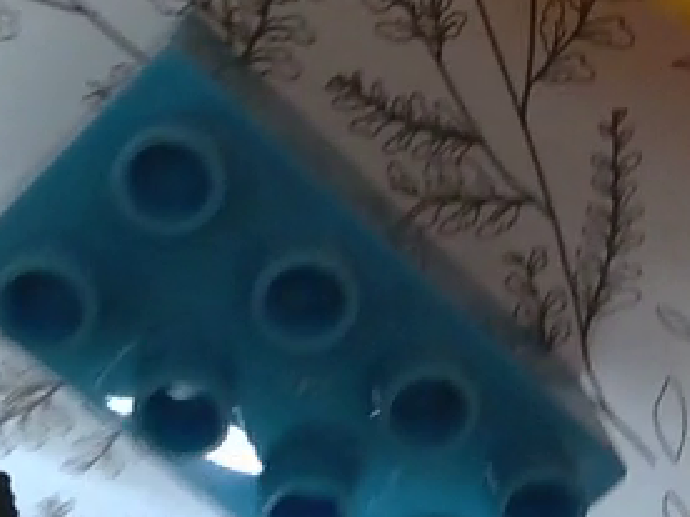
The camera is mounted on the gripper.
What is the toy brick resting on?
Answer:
A plant-patterned surface
How far does the blue eight-stud brick located at x=276, y=380 sit from the spot at x=378, y=473? Report lengths in inches. Tell me briefly.
Answer:
Estimated: 0.6 inches.
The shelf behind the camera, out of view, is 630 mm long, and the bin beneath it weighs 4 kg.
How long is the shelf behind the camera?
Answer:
The shelf is 630 mm long.
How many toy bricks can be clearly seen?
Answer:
One toy brick can be clearly seen.
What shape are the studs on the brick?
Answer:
The studs are round.
Estimate the distance from the camera to the spot at x=683, y=136. Report lengths in inches. Tell me briefly.
Answer:
Roughly 4.2 inches from the viewpoint.
Checking: how far is the blue eight-stud brick located at x=276, y=380 from my camera right now? Report lengths in inches. Tell me briefly.
Answer:
Somewhere near 3.7 inches.
